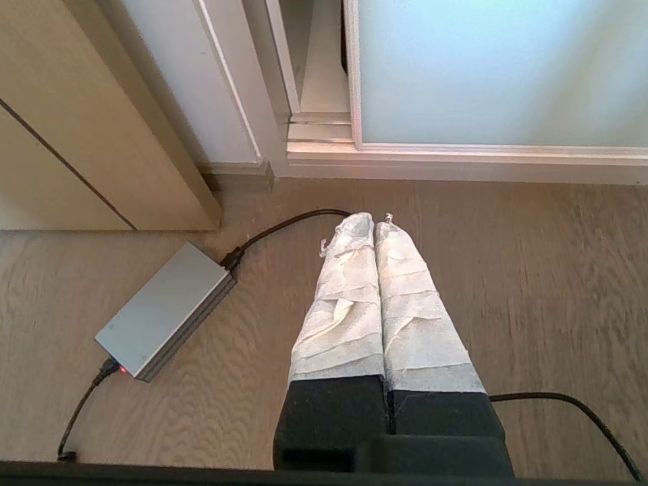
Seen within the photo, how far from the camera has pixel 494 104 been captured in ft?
2.225

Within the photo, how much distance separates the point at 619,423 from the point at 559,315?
0.176 metres

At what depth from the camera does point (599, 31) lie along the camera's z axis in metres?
0.547

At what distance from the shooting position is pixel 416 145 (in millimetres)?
795

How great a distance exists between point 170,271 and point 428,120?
19.76 inches

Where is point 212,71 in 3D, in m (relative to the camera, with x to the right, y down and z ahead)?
(-0.155, -0.239, 0.611)

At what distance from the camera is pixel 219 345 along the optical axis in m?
0.743

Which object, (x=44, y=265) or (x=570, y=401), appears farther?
(x=44, y=265)

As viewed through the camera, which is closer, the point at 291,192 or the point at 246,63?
the point at 246,63

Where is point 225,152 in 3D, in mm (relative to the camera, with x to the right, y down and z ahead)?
(-174, -160, 783)

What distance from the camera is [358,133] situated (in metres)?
0.770

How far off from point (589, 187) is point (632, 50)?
300 mm

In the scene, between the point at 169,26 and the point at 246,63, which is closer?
the point at 169,26

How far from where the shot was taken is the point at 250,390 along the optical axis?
27.88 inches

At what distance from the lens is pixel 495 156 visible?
78.0 centimetres

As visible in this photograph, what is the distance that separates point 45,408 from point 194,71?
60.4cm

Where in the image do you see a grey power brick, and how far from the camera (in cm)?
(165, 312), 71.5 cm

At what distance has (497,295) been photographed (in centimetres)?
74.0

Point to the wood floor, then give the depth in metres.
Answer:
(604, 291), 0.727 metres
